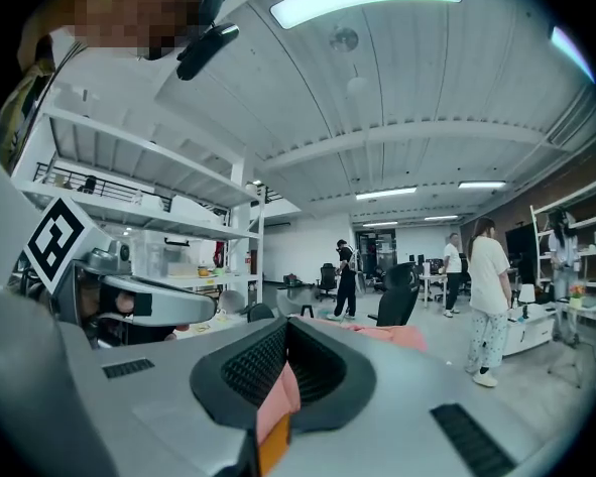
Operator: Quick sanity check: the surface at (219, 320) more than 0.5 m out from the camera? True or false?
Robot: True.
Operator: What's the camera depth reading for the surface at (173, 295)?
Robot: Around 0.11 m.
Operator: Under 1 m from the camera, the surface at (325, 156)? True or false?
Robot: False.
Operator: What is the distance between the surface at (268, 236) and the surface at (219, 320), measured point to point?
Robot: Around 4.40 m.
Operator: distance from camera to the surface at (148, 251)?
Robot: Around 0.74 m.
